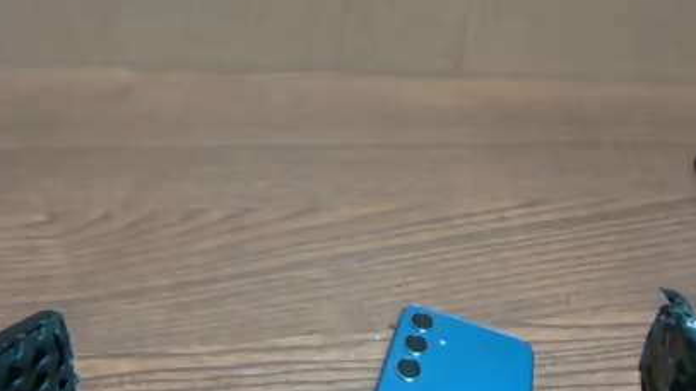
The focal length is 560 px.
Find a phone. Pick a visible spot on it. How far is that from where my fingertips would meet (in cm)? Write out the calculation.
Where the fingertips would meet: at (336, 341), depth ≈ 9.5 cm
Phone: at (455, 379), depth ≈ 28.2 cm
Ahead = object depth - fingertip depth = 28.2 - 9.5 = 18.7 cm
Right of the fingertips ≈ 5.9 cm
Down from the fingertips ≈ 8.6 cm
Straight-line distance = sqrt(ahead^2 + right^2 + down^2) = sqrt(18.7^2 + 5.9^2 + 8.6^2) = 21.4 cm
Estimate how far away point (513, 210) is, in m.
0.433
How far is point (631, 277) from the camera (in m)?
0.379
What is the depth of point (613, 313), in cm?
34.8
